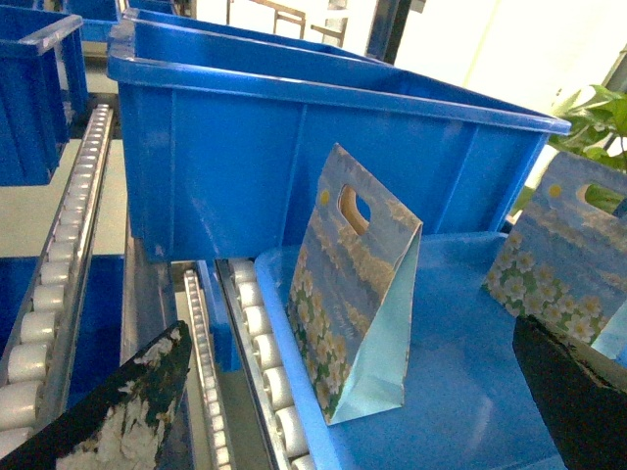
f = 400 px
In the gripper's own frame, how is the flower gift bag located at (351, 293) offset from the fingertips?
0.010 m right; 0.077 m down; 0.115 m forward
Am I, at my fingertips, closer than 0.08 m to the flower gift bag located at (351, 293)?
no
